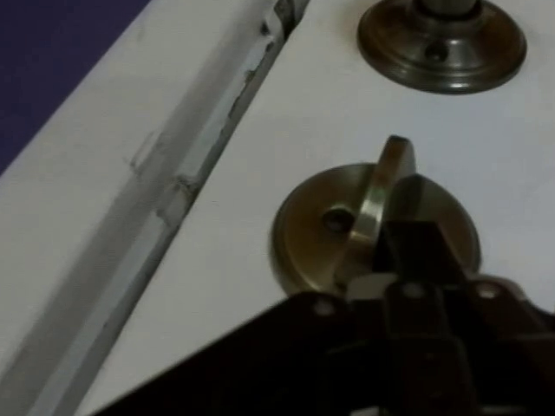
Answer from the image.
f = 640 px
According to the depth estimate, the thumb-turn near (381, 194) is 17.5 cm from the camera.
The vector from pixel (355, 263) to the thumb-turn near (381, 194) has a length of 2.0 cm.
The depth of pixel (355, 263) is 17.4 cm.
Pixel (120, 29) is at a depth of 26.9 cm.
